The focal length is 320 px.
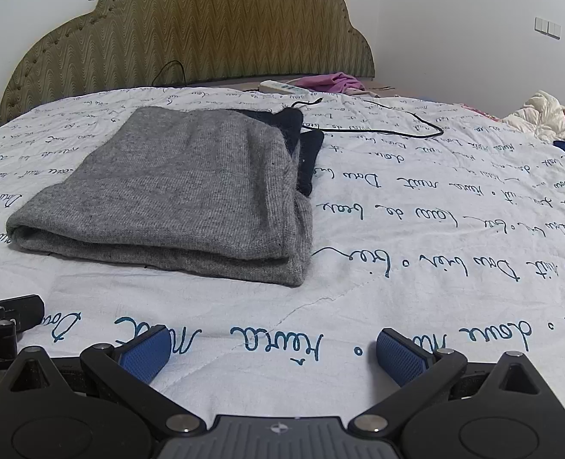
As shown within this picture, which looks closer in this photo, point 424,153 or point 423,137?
point 424,153

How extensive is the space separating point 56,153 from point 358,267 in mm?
407

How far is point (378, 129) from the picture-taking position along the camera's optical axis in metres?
0.468

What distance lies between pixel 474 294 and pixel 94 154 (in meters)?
0.322

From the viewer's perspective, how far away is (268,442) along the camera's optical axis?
50 mm

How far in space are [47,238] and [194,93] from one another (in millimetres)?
558

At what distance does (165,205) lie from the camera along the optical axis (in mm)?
192

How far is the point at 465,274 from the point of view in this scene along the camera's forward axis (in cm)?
18.4

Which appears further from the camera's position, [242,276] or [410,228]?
[410,228]

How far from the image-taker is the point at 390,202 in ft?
0.864

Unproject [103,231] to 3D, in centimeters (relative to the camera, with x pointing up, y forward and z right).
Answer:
(0.0, 16.7, -10.5)

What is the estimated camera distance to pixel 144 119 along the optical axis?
301mm

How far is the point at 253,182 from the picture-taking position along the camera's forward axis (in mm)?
222

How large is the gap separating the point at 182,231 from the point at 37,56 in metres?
1.037

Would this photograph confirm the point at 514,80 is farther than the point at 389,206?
Yes

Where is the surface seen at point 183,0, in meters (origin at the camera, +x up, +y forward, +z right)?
(0.873, 0.931, -0.363)

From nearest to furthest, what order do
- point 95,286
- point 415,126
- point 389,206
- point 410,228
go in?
point 95,286 < point 410,228 < point 389,206 < point 415,126

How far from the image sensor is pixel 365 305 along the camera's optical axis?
16.1 centimetres

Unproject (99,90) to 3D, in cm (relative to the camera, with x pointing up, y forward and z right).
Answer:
(48.7, 88.6, -61.7)

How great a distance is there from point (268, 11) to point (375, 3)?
1.044 meters

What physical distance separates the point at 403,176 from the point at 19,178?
1.436 feet

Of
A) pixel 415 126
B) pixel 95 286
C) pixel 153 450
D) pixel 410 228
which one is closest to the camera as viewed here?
pixel 153 450

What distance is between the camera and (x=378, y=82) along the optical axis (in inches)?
81.15
